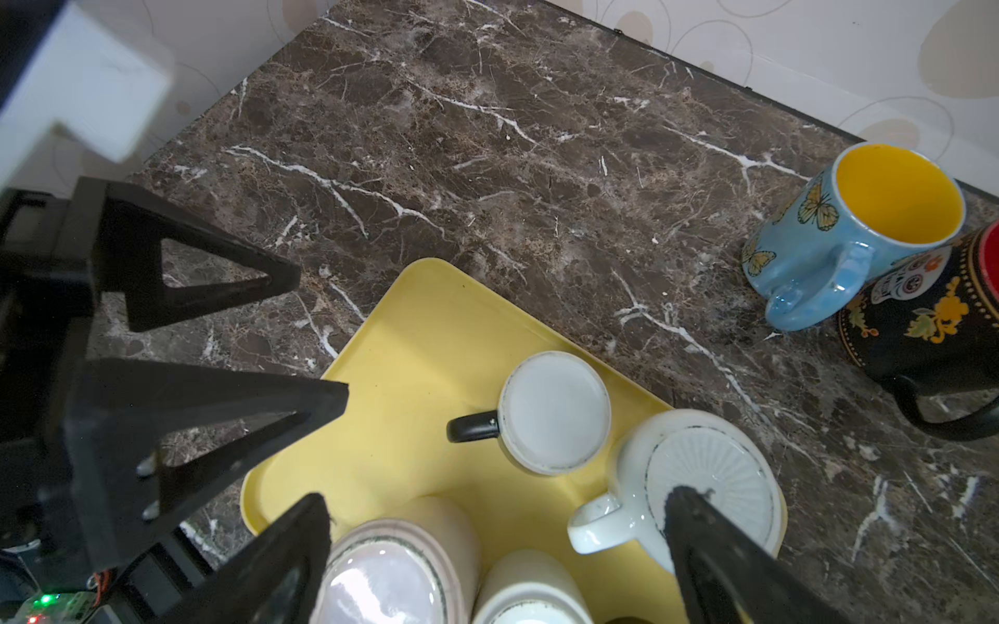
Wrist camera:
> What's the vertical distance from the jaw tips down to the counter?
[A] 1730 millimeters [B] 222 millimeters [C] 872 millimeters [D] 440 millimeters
B
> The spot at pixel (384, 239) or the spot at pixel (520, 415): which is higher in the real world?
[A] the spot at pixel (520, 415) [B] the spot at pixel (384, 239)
A
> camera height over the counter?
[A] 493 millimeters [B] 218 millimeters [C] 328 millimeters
C
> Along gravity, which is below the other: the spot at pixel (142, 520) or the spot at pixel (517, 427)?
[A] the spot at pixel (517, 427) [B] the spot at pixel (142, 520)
A
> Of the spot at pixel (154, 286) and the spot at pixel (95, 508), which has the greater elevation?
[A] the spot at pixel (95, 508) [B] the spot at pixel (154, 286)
A
